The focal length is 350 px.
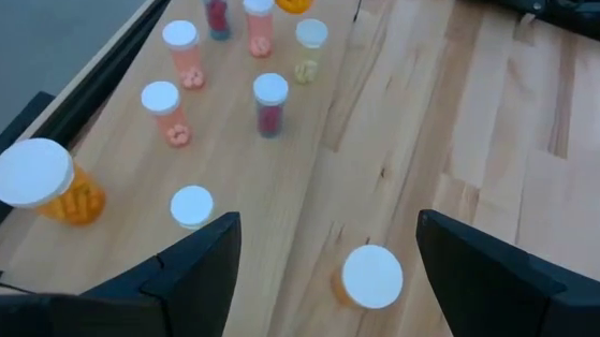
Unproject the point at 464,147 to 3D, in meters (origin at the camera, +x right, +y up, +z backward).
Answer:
(0.183, 0.023, -0.387)

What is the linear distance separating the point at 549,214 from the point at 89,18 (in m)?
1.72

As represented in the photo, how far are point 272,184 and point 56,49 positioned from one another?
151.2 cm

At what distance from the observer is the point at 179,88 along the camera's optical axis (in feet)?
1.07

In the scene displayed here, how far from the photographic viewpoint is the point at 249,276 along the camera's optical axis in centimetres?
26.6

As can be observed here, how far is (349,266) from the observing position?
0.26 metres

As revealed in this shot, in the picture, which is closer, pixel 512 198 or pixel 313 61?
pixel 313 61

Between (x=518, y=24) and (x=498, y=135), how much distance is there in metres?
0.20

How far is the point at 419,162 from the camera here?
0.37m

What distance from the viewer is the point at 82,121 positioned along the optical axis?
1.140 ft

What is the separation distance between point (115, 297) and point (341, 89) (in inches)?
14.68

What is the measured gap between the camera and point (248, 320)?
9.98 inches

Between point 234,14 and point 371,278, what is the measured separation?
0.989ft

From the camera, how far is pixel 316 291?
0.31 m

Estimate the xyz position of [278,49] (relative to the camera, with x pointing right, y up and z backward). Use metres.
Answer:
(-0.022, 0.123, -0.359)

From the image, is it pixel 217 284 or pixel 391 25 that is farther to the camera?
pixel 391 25

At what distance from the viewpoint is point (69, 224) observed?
267 millimetres

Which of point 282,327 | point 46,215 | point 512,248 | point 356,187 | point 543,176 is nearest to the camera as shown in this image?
point 512,248

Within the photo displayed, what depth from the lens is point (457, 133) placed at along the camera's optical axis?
394 millimetres

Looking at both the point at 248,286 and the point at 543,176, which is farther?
the point at 543,176

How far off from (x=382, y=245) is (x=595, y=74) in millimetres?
387

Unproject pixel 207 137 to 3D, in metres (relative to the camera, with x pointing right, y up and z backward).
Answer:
(-0.083, 0.027, -0.310)

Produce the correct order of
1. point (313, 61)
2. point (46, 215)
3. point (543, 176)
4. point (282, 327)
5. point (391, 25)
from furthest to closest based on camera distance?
point (391, 25)
point (543, 176)
point (313, 61)
point (282, 327)
point (46, 215)
